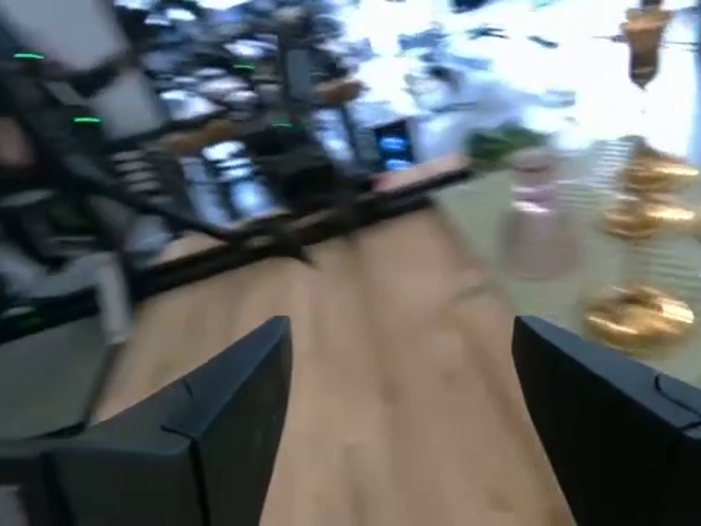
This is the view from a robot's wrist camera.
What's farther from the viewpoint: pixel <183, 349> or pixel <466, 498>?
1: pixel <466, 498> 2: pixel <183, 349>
2
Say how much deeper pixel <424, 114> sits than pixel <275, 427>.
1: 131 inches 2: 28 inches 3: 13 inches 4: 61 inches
1
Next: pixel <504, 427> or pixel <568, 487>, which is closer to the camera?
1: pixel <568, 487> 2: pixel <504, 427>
1
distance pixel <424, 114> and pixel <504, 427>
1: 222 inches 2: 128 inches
2
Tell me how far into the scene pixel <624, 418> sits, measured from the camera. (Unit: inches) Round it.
3 inches.
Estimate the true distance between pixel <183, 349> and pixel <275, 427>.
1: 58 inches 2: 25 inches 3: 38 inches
2
